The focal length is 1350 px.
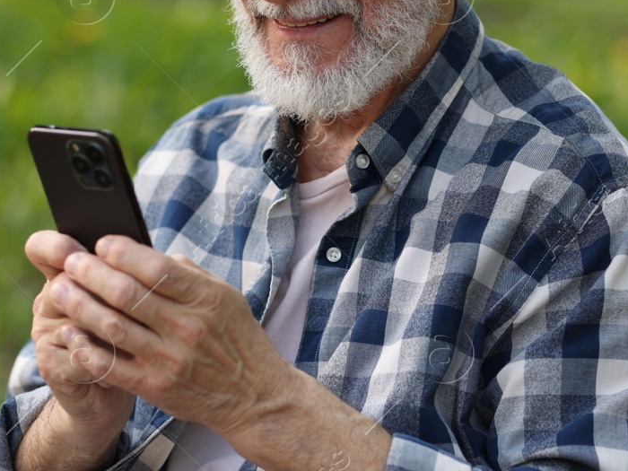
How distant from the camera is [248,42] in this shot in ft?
7.55

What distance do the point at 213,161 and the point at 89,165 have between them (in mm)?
636

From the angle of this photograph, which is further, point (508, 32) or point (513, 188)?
point (508, 32)

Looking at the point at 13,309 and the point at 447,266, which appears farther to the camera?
the point at 13,309

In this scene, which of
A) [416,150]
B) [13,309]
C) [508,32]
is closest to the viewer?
[416,150]

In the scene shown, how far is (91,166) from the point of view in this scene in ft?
5.86

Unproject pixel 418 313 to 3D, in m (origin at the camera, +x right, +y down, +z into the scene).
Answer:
(0.15, 0.11, 1.95)

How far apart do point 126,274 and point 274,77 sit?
1.92 feet

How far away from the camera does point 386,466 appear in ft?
5.73

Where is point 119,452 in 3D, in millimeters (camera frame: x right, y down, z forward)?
(-313, 350, 2176)

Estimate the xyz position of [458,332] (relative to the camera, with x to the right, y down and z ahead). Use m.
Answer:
(0.21, 0.14, 1.95)

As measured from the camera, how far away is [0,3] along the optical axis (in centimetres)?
606

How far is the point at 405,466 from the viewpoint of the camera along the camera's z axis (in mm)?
1742

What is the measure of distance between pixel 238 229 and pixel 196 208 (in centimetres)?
13

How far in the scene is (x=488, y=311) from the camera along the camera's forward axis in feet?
6.34

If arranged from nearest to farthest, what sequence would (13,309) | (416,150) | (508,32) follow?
(416,150) → (13,309) → (508,32)

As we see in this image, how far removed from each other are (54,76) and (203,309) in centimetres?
379

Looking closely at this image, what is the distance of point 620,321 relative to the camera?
72.3 inches

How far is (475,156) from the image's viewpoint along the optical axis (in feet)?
6.77

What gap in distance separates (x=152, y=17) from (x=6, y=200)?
1.71 metres

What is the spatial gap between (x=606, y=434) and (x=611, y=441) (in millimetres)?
11

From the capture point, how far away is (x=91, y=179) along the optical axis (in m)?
1.79
